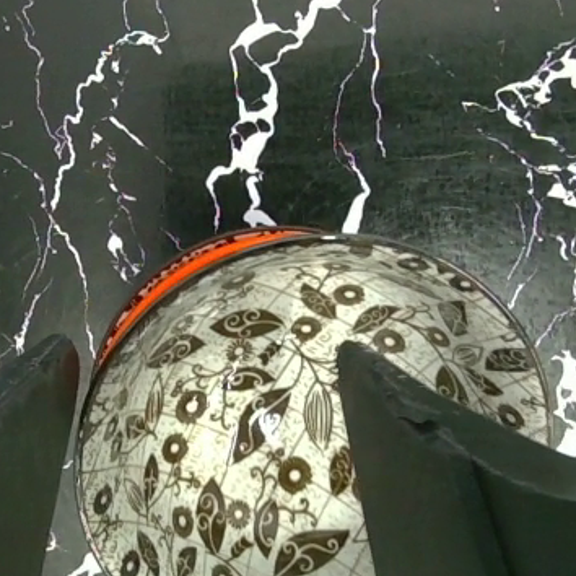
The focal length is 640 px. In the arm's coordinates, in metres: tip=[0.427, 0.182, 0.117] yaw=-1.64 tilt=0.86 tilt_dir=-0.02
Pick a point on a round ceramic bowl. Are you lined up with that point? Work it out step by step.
Round ceramic bowl: pixel (222, 506)
Spot straight below the gripper: (218, 337)
Error right in the image ≈ 0.002 m
Error up in the image ≈ -0.052 m
Image right, in the arm's axes = (cos(yaw), sin(yaw)) = (cos(-1.64), sin(-1.64)) = (-0.069, -0.998)
Image up, in the arm's axes = (-sin(yaw), cos(yaw)) = (0.998, -0.069)
Move = error right * image right + error up * image up = 0.002 * (-0.069, -0.998) + (-0.052) * (0.998, -0.069) = (-0.052, 0.002) m
New position = tip + move = (0.427, 0.182) + (-0.052, 0.002) = (0.375, 0.184) m
Length of the move = sqrt((-0.052)^2 + 0.002^2) = 0.052 m
Lined up (within 0.02 m)? 0.052 >= 0.02, so no
